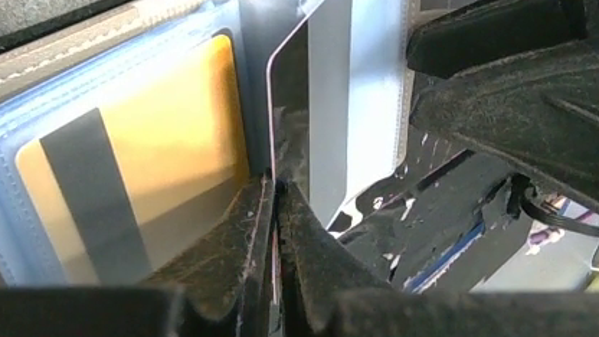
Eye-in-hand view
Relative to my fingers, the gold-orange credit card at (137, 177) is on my left.
